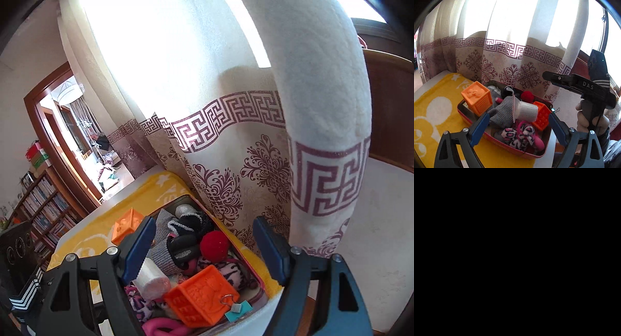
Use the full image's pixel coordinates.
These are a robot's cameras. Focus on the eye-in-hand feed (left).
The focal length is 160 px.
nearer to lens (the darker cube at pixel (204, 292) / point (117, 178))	The darker cube at pixel (204, 292).
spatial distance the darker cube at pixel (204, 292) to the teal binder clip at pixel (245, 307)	4.3 cm.
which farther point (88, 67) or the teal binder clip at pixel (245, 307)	Point (88, 67).
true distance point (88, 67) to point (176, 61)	58.3 cm.
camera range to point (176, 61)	16.3 cm.
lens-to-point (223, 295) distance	12.4 cm.
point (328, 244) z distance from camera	10.3 cm.
